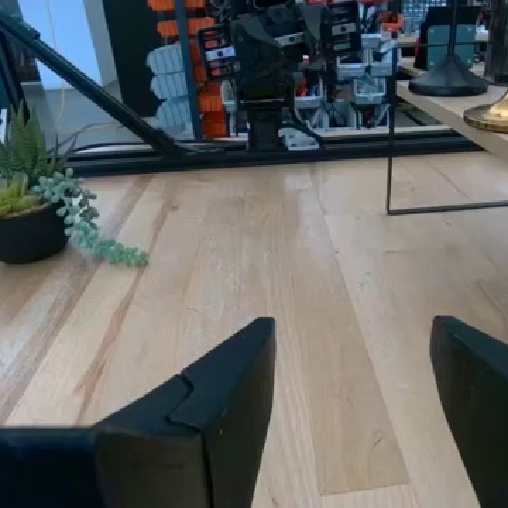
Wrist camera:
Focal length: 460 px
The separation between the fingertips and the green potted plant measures 17.0 in.
